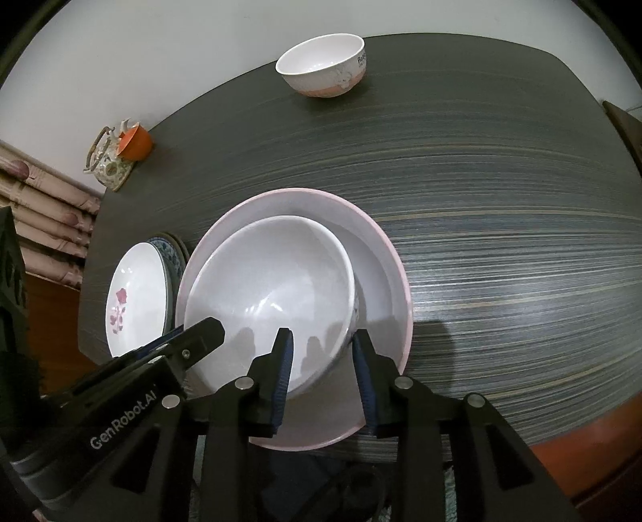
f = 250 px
What's the range from the camera to the spot at 276,182? Roughly is fine.
Answer: 9 inches.
What's the range from the camera to the spot at 321,149? Roughly is fine.
Answer: 9 inches.
What's the range from the camera to the spot at 392,370? Roughly is fine.
Answer: 3 inches.
What's the range from the camera to the spot at 222,125? Roughly is fine.
Answer: 12 inches.
